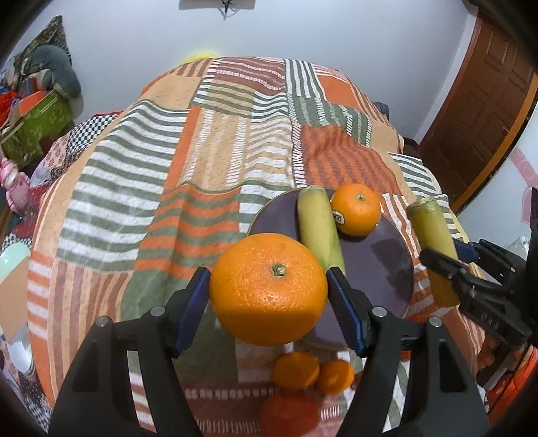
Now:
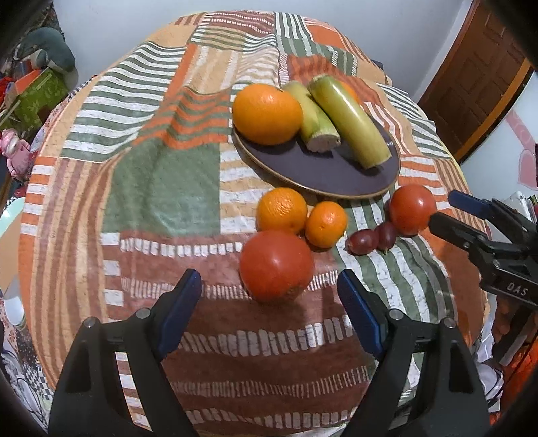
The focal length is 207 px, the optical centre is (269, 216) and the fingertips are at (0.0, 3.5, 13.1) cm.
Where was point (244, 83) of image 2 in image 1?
[255, 183]
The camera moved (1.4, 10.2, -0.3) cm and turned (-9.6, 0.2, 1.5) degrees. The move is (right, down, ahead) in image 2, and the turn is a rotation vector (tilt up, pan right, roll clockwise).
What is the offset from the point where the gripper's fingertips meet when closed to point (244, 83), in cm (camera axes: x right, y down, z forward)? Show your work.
Match in image 1: (255, 183)
Lens distortion: too large to triangulate
Depth by eye ≈ 24.1 cm
Right of the camera ≈ -3.4 cm
Down from the camera ≈ -18.4 cm
Offset = (right, down, depth) − fingertips = (-3.4, -18.4, 24.1) − (0.0, 3.5, 13.1) = (-3.4, -21.9, 11.0) cm
Between the fingers? no
